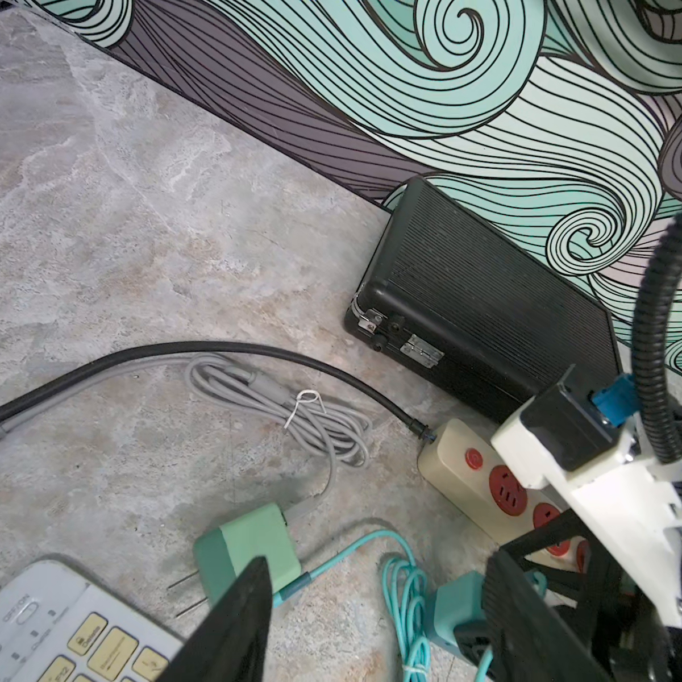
(1) If you reflected this image in a mirror held along its bottom edge, would the reflection show the beige power strip to the right or left of the green adapter?
Solution: right
(2) If the beige power strip tows the green adapter behind it, which way is the pair heading in the image, right or left?
Solution: right
